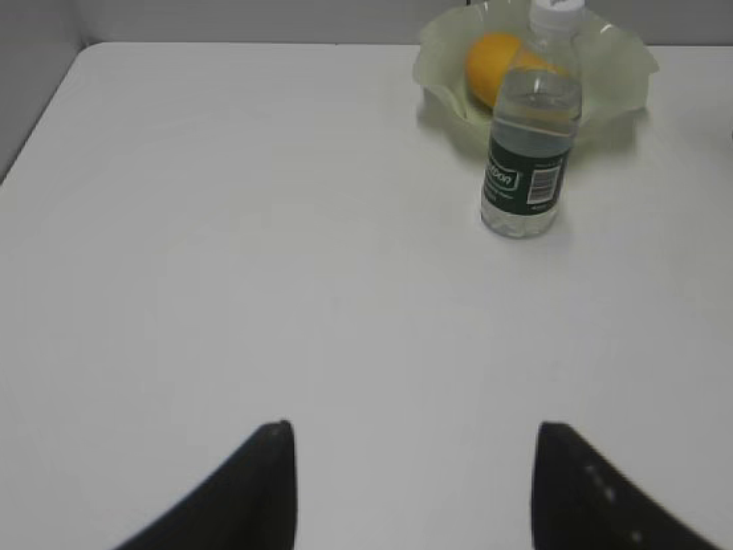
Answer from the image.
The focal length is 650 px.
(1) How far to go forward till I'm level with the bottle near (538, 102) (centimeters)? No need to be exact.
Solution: 34 cm
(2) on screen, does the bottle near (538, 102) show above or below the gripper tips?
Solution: above
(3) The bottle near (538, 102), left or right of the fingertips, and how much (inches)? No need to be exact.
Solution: right 3 in
